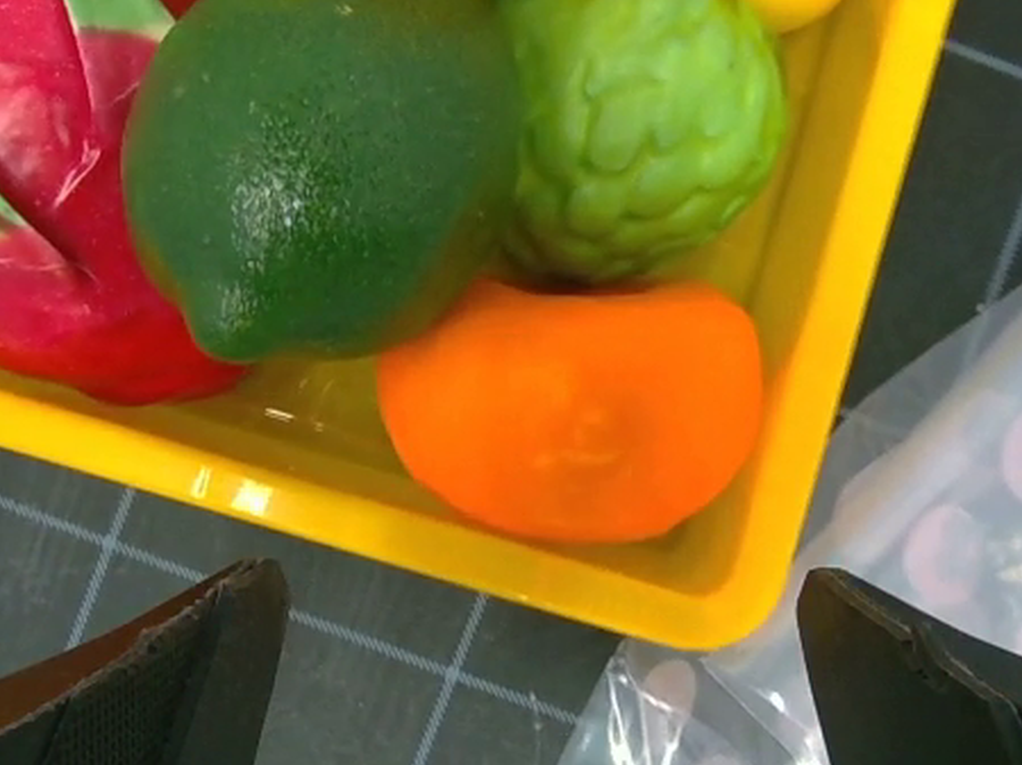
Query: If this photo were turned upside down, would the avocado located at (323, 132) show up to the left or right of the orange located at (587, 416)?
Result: Right.
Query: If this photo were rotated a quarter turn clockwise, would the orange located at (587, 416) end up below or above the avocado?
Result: Below.
